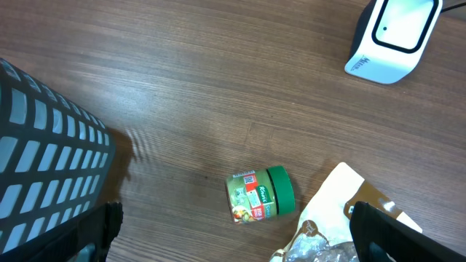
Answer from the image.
- Determine the lateral and vertical displacement of the end effector required to align it with the white barcode scanner located at (397, 21) in the gripper's own frame. Measure in centimeters. No need to be exact. Say it as you would aloud.
- right twenty-four centimetres, up seven centimetres
- I need to center on the small crinkly packet located at (321, 243). Shift left or right?
- right
- Would the gripper still be short of the white barcode scanner located at (397, 21) after advancing 69 centimetres in the direction it points? True or false?
- false
- up or down, tool frame, gripper line to the small crinkly packet located at (321, 243), how far
Measure in centimeters. No need to be exact. Say it as you would aloud.
- down twenty-four centimetres
- Forward distance along the gripper's pointing direction, fingertips to the small crinkly packet located at (321, 243)? Measure in centimeters. No need to be exact. Say it as you would aloud.
- seventeen centimetres
